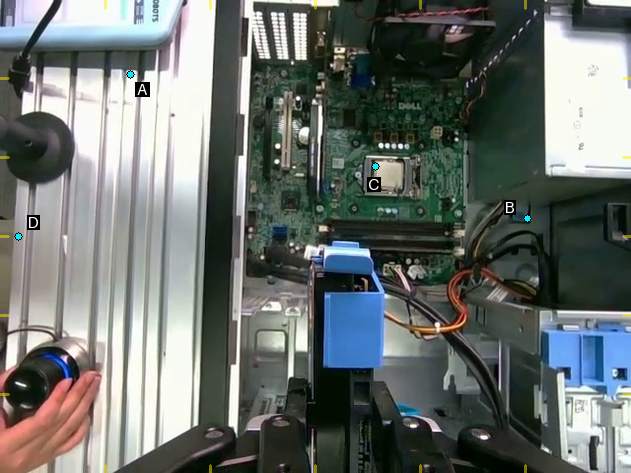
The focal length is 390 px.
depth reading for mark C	43.3 centimetres
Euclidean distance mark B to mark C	18.9 centimetres
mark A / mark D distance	22.8 centimetres
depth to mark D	44.4 centimetres
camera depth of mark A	45.8 centimetres
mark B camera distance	45.1 centimetres
